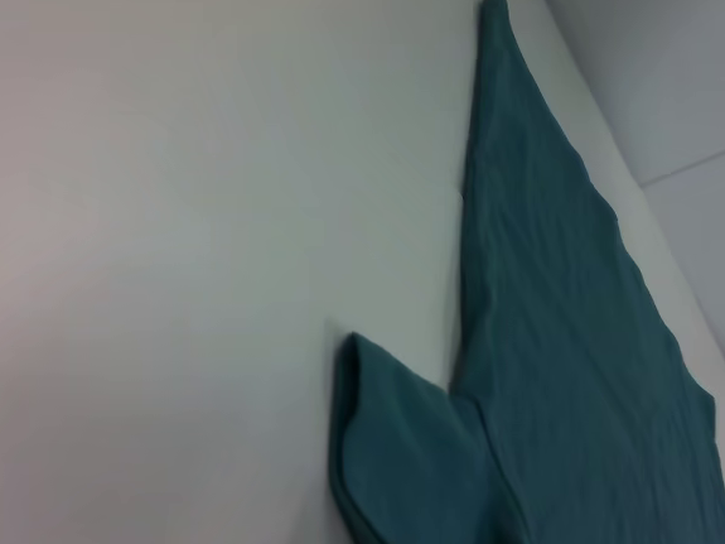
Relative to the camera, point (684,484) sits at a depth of 24 inches.
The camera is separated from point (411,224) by 13 inches.
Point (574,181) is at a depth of 25 inches.
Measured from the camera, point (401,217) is 13 inches away.
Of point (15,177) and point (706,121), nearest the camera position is point (15,177).
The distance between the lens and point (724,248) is 42 inches.
